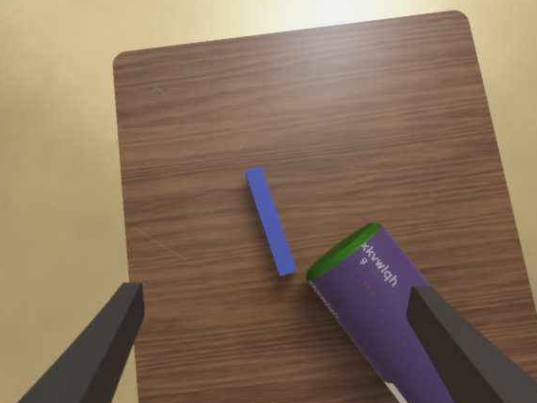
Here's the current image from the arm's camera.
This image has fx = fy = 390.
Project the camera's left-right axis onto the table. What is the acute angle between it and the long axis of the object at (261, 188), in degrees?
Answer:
71
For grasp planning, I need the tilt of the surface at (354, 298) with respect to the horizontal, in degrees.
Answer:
33
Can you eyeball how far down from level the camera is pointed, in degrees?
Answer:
81
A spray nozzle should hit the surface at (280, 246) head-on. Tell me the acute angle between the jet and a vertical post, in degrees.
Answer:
0
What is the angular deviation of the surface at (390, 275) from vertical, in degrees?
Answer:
74
